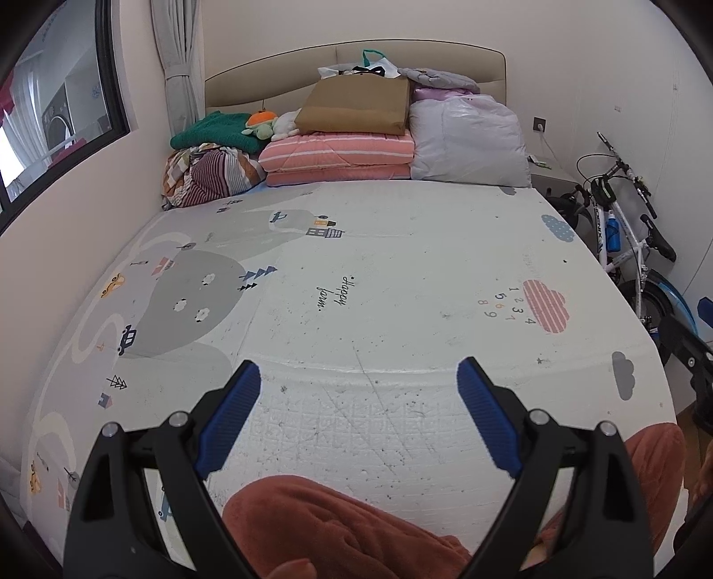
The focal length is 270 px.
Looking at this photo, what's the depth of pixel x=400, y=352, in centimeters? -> 45.0 cm
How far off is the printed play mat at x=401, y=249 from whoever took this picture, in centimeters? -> 65.3 cm
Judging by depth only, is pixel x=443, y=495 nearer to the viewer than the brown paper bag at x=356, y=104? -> yep
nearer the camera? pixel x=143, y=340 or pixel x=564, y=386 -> pixel x=564, y=386
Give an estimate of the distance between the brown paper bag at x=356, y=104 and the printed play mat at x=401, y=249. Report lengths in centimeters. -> 62.8 cm
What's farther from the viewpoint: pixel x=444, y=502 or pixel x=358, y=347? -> pixel x=358, y=347
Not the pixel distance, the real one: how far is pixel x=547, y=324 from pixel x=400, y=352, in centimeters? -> 31.1 cm
